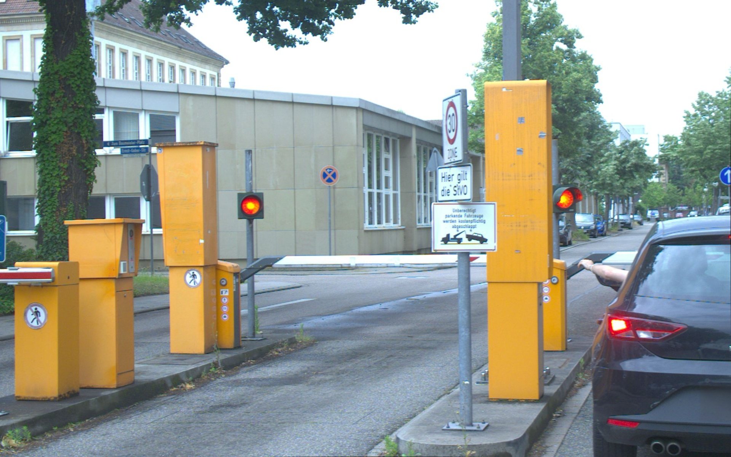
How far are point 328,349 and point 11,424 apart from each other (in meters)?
5.80

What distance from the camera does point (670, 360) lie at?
6.54 meters

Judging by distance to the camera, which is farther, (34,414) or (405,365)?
(405,365)

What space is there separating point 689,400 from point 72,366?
196 inches

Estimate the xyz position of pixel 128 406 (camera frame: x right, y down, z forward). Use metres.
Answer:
(-1.82, 1.40, 10.10)

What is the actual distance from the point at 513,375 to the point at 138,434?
104 inches

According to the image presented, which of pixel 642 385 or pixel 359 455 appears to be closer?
pixel 642 385

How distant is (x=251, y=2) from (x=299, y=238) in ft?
43.5

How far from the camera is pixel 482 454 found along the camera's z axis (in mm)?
7360

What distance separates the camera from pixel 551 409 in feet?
29.6

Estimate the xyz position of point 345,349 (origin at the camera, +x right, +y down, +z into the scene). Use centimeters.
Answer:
(-19, 136, 1423)

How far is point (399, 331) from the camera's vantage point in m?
16.4

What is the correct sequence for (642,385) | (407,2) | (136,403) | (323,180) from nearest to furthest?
(642,385) → (136,403) → (407,2) → (323,180)

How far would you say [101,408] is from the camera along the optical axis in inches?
380

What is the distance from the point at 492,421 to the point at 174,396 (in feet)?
11.1

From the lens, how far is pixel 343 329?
16.7 meters

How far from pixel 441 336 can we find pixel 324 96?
79.7ft

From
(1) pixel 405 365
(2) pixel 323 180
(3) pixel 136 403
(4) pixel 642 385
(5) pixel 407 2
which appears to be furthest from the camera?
(2) pixel 323 180

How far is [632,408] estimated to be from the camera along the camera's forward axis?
674 cm

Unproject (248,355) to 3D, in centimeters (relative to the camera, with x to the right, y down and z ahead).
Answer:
(-113, 129, 1293)

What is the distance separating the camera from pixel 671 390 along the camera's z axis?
6532 mm

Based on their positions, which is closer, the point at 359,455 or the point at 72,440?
the point at 359,455

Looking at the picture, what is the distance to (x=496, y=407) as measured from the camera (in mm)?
8983
